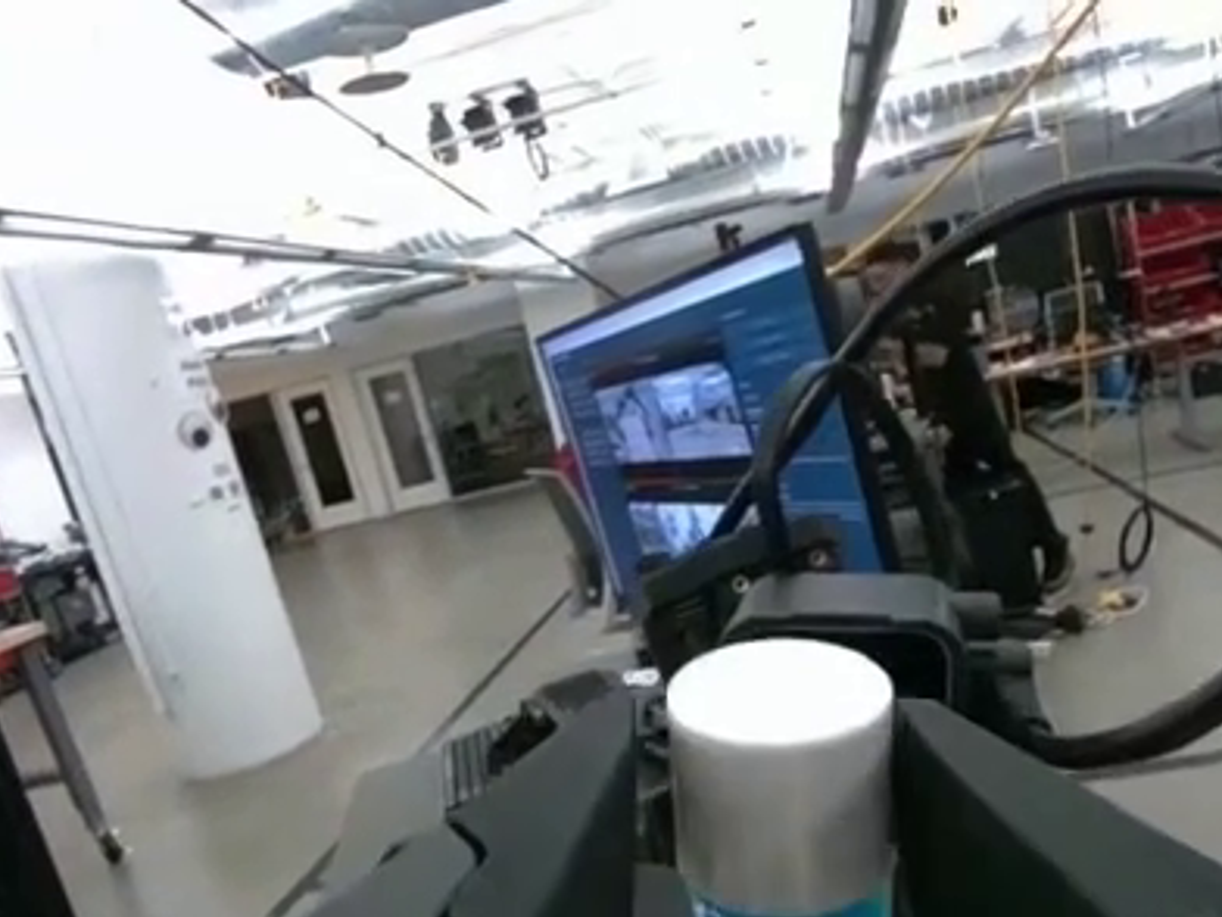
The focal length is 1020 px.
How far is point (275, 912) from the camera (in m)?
3.046
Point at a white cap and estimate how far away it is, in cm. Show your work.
Pixel: (780, 703)
Opposite edges: (674, 779), (890, 779)
Span in pixels = 890 - 674 = 216 px
Real span: about 2.1 cm
Depth = focal length * real span / span in pixels = 1020 * 2.1 / 216 = 9.9 cm
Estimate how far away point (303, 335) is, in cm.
591.6
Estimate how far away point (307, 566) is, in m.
6.143
